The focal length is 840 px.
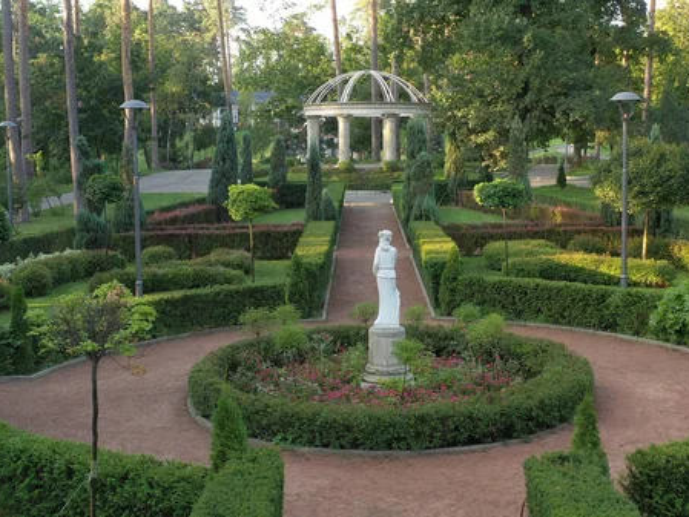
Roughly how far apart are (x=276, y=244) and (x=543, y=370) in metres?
14.8

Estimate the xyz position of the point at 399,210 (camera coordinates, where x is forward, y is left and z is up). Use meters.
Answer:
(33.84, -2.23, 1.92)

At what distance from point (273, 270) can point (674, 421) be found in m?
14.3

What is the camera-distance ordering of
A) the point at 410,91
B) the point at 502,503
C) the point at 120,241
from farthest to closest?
the point at 410,91 > the point at 120,241 > the point at 502,503

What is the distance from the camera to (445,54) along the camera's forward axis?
40893mm

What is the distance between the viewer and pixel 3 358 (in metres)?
14.7

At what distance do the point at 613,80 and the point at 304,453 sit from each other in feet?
102

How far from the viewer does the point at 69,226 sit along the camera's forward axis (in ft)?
99.3

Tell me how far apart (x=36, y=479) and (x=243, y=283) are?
39.9 feet

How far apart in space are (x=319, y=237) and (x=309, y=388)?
37.2 feet

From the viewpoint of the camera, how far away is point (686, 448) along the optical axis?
8.76m

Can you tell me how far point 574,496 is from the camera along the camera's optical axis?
24.3ft

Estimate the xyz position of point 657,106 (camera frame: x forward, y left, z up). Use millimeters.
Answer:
(60501, -22623, 10980)

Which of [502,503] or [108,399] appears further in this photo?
[108,399]

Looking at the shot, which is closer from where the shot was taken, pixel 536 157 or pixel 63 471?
pixel 63 471

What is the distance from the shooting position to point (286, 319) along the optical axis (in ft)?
46.5

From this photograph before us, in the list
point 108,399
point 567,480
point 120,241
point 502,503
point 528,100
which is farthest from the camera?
point 528,100

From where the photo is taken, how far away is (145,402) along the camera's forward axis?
43.7 ft

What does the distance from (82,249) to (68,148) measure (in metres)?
29.8

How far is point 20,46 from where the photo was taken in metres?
33.3

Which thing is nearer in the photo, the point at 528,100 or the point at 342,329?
the point at 342,329

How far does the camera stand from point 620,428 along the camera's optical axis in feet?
38.0

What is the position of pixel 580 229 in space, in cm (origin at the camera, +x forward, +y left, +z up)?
(2578, -727, 90)
